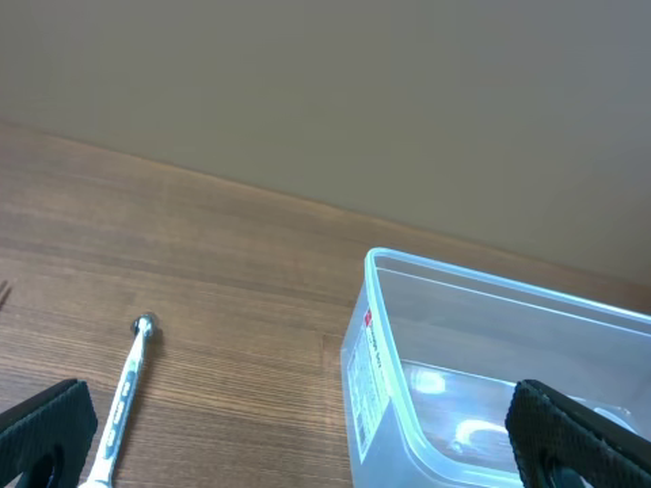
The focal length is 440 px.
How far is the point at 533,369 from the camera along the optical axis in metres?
0.400

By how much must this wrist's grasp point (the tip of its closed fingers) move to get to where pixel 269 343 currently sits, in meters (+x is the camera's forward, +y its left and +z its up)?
(0.260, 0.041, -0.047)

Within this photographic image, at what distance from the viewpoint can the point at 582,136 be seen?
59.6cm

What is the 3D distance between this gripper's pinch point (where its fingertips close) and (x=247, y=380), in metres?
0.237

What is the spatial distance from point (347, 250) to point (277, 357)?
0.217m

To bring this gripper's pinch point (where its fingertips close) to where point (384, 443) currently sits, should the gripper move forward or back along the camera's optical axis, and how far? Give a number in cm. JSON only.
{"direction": "forward", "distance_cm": 13.7}

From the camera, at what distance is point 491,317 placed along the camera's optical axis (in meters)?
0.374

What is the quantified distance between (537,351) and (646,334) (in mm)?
91

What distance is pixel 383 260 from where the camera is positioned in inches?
13.25

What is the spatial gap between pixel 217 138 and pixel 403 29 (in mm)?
264

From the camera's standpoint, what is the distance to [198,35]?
1.671 ft

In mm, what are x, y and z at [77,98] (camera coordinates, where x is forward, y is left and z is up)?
(536, 311, 183)

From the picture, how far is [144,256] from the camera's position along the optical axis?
1.311 ft

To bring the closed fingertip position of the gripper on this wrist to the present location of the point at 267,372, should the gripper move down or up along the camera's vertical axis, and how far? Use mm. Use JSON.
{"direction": "down", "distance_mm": 62}

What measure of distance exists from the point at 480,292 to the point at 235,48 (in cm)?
39.1

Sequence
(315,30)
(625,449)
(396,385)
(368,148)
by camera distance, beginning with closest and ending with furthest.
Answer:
(625,449)
(396,385)
(315,30)
(368,148)

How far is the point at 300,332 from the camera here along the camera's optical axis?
1.244ft

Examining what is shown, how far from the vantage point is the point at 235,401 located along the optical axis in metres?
0.297

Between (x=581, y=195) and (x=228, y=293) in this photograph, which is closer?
(x=228, y=293)

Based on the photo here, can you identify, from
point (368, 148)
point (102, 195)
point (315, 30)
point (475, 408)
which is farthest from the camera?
point (368, 148)

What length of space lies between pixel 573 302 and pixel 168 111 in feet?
1.617

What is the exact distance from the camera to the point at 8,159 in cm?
47.0

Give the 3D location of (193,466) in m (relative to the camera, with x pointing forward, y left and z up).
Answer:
(0.250, 0.077, -0.129)

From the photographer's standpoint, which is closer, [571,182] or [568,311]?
[568,311]

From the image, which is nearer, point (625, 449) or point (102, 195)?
point (625, 449)

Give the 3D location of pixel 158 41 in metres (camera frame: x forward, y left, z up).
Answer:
(0.510, 0.199, 0.240)

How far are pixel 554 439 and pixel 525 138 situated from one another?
58.6 cm
